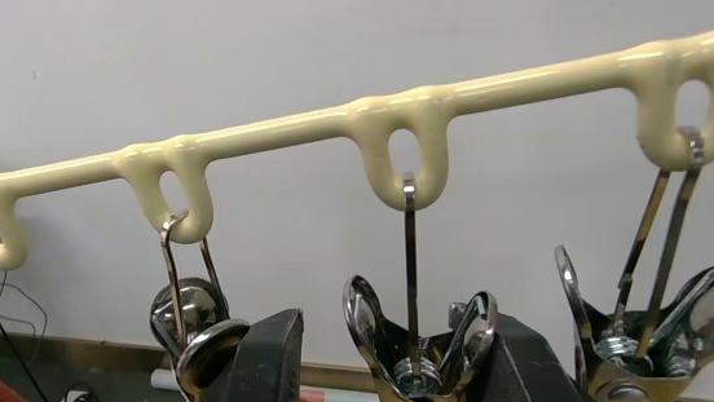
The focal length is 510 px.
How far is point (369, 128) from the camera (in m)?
0.087
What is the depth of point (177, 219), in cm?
10.4
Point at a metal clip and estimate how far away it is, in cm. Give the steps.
Location: (423, 374)
Opposite edges: (365, 360), (495, 319)
Span in pixels = sqrt((495 - 365)^2 + (360 - 319)^2) = 136 px
Actual span: about 2.4 cm
Depth = focal length * actual span / span in pixels = 510 * 2.4 / 136 = 9.0 cm
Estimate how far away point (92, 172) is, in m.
0.097
